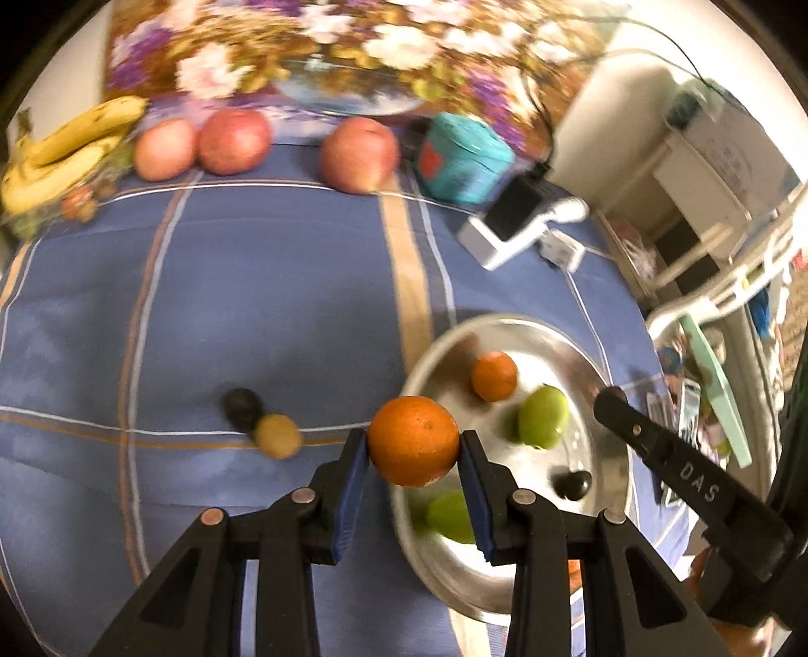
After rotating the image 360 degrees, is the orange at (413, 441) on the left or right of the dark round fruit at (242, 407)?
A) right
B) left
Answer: A
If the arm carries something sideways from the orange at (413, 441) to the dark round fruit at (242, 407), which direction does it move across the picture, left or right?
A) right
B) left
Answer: B
